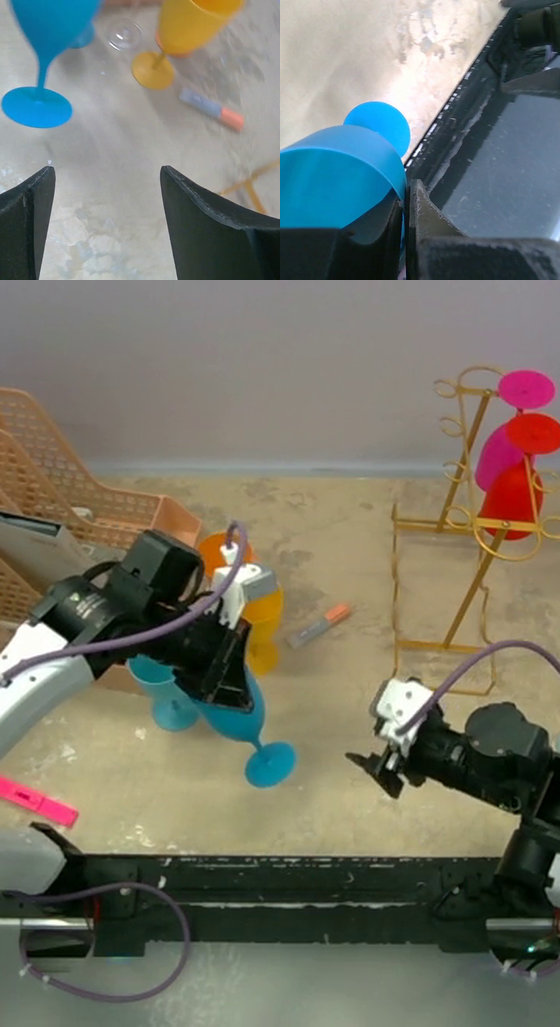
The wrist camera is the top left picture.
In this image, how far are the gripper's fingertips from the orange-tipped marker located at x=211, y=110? roughly 31.6 cm
